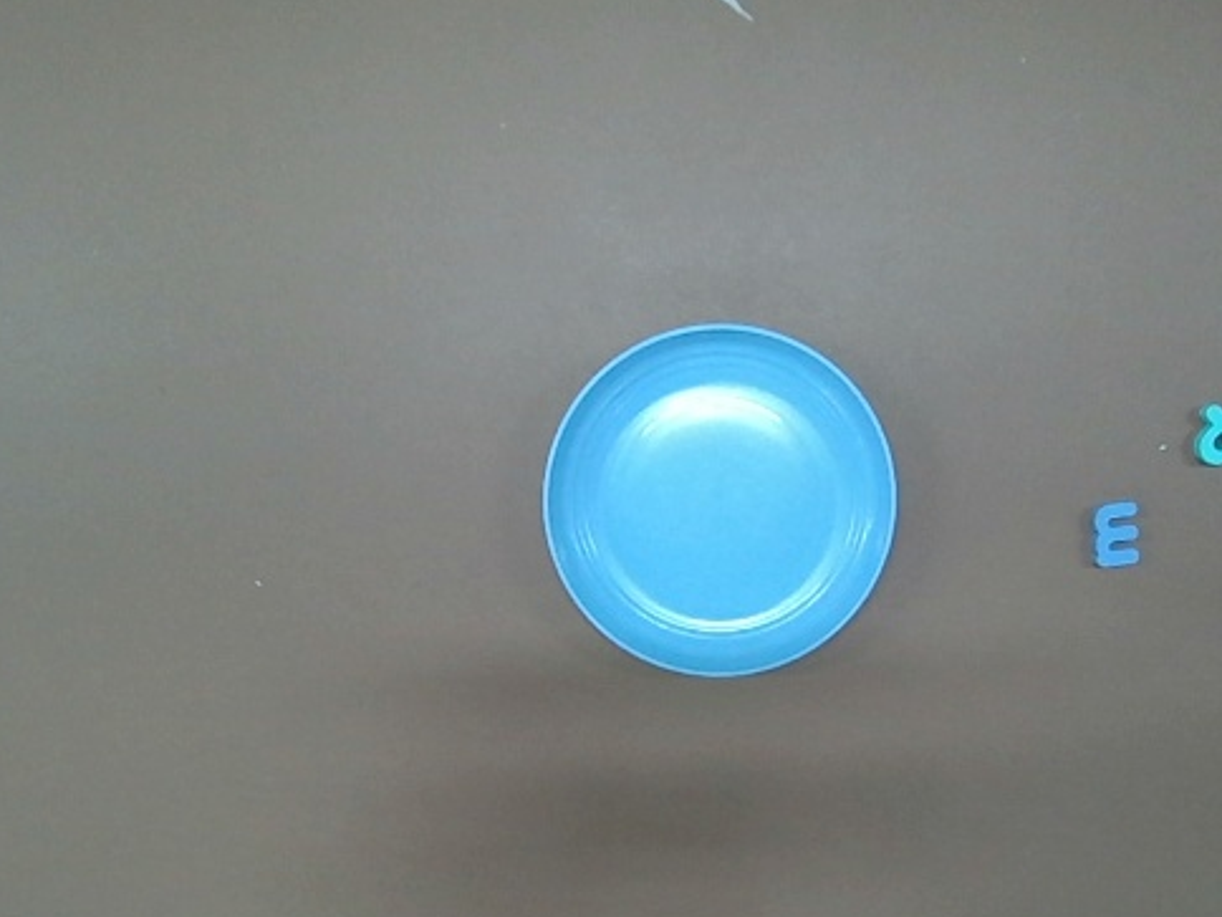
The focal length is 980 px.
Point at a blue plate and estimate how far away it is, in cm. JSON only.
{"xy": [718, 498], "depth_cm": 56.6}
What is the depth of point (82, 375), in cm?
57.5
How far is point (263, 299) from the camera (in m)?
0.564
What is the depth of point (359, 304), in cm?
56.2
